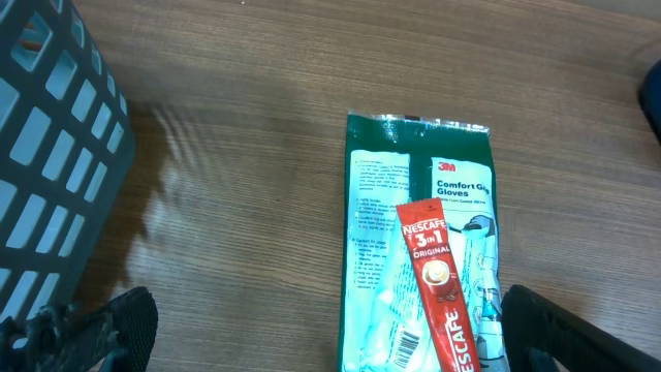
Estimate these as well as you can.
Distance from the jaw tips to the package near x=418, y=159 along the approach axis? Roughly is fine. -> Around 20 cm forward.
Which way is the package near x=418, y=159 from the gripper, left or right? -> My answer: right.
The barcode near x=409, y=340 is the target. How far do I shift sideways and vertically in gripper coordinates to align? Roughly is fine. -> To line the gripper up with the barcode near x=409, y=340 in its own frame, it should move 5 cm right and 12 cm down.
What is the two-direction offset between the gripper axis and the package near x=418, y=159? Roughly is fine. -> Move the gripper 8 cm right and 4 cm down.
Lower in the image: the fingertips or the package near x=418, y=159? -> The fingertips are lower in the image.
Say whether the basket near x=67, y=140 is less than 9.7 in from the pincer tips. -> Yes
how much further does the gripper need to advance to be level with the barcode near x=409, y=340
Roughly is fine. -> About 8 cm, forward only.
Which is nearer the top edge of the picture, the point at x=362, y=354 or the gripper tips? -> The gripper tips are closer to the top edge than the point at x=362, y=354.
